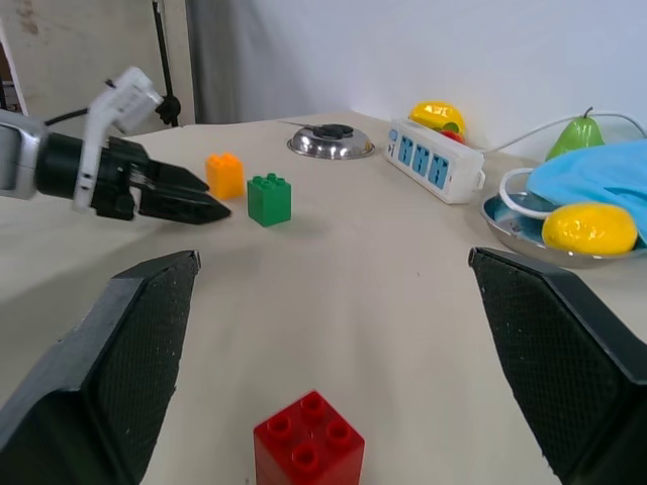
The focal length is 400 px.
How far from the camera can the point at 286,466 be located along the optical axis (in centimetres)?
14.2

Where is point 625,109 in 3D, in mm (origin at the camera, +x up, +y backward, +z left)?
(165, -508, -391)

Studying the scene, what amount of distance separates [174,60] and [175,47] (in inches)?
1.30

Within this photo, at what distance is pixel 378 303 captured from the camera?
0.945 ft

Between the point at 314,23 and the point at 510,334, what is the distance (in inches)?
37.48

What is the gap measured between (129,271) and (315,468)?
0.103 metres

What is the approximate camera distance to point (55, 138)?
0.292m

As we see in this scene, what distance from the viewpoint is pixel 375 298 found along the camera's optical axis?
293mm

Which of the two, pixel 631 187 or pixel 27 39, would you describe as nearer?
pixel 631 187

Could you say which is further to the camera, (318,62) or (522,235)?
(318,62)

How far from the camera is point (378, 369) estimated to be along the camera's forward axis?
0.761 ft

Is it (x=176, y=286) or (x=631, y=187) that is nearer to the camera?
(x=176, y=286)

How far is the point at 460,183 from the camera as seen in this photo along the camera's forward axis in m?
0.443

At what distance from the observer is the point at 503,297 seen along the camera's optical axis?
0.088 meters

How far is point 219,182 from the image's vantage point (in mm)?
430

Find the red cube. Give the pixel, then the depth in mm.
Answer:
(309, 444), 146 mm

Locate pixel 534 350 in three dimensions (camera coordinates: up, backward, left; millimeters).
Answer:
(-21, -75, -41)

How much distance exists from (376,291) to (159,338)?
0.237 meters
